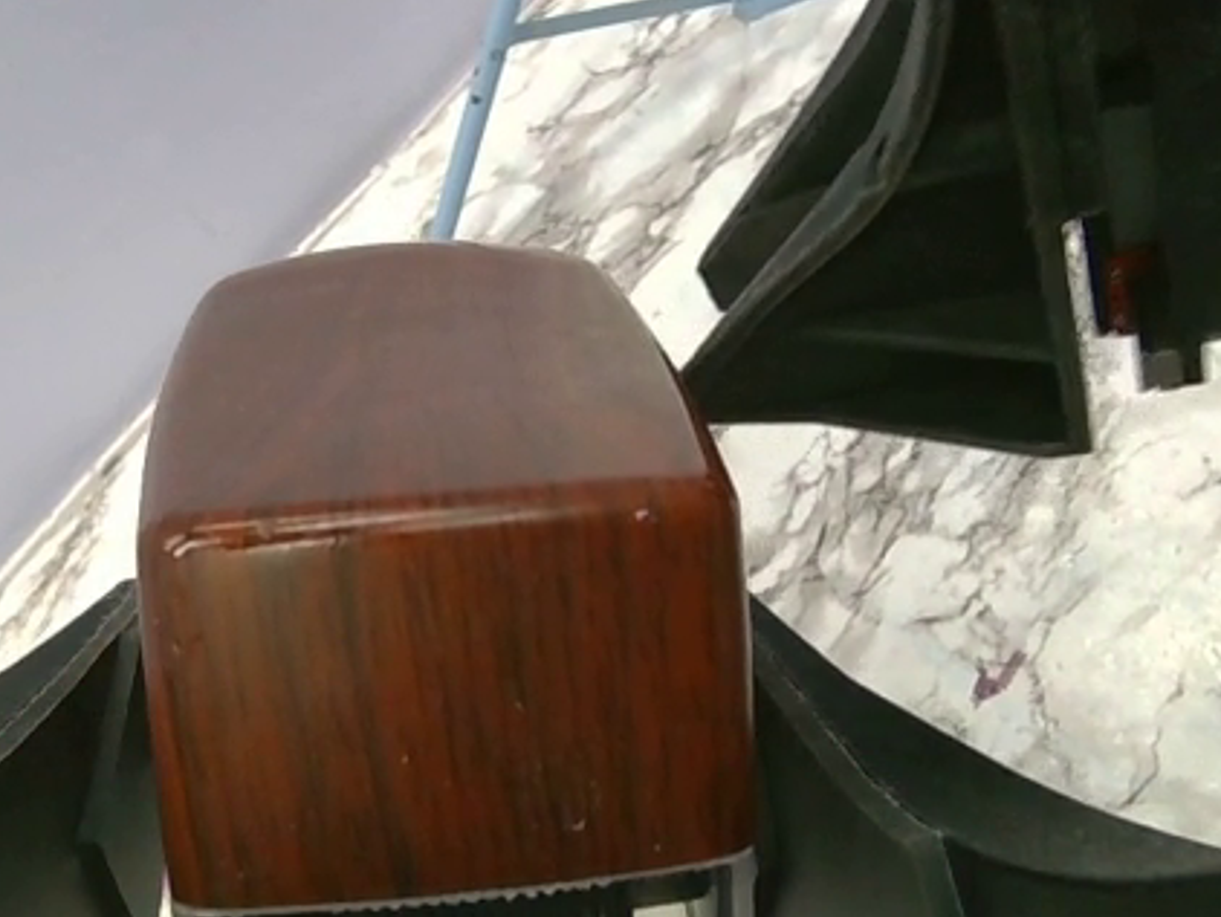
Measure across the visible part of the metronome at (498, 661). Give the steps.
Physical span ~ 5.5 cm
Opposite edges: (145, 693), (750, 640)
Apparent span = sqrt((750 - 145)**2 + (693 - 640)**2) = 607 px
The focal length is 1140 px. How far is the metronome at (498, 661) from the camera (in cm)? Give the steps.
Distance = focal length * physical span / apparent span = 1140 * 5.5 / 607 = 10.3 cm
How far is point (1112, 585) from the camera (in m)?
0.44
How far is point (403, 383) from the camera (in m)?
0.12
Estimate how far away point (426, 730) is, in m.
0.10
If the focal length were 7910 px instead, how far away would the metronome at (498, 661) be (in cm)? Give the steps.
Distance = focal length * physical span / apparent span = 7910 * 5.5 / 607 = 71.7 cm
